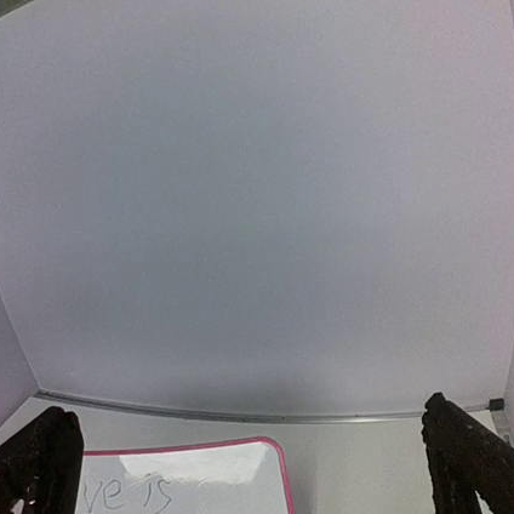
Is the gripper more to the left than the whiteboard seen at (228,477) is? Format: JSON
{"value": false}

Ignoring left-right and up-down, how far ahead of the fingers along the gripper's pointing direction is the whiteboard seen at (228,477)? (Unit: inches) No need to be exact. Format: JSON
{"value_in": 7}

